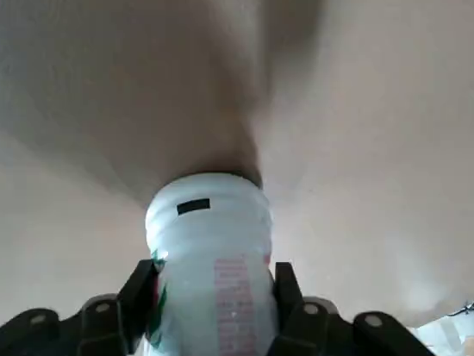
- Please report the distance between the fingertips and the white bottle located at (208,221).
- 3.1 cm.
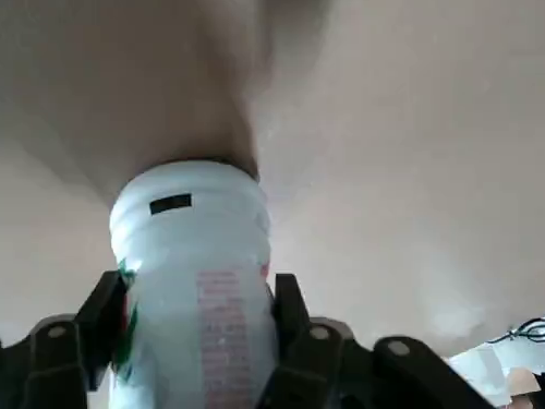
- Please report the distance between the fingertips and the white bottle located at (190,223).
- 3.4 cm.
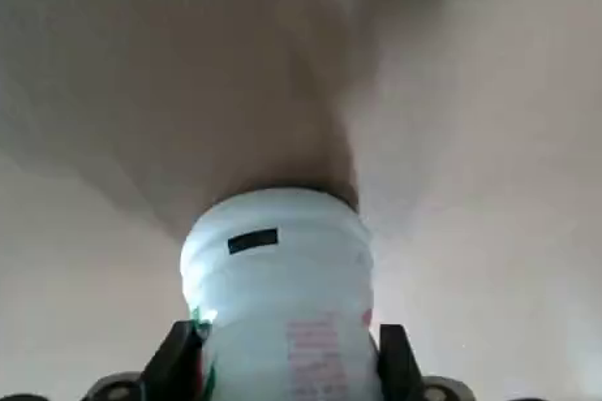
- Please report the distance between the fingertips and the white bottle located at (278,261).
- 3.3 cm.
